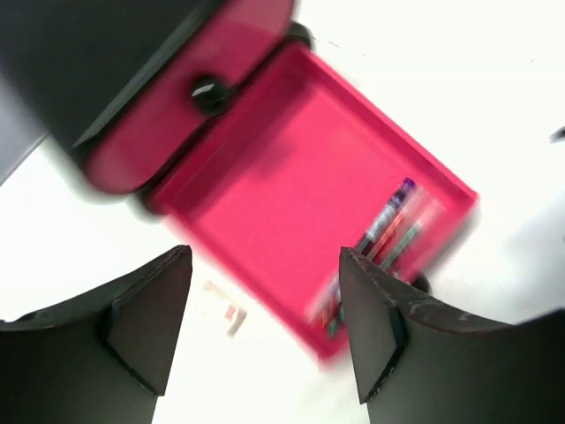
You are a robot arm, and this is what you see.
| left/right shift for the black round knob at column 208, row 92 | left: 0.038 m |
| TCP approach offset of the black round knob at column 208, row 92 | 0.118 m |
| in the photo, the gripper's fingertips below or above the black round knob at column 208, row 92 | below |
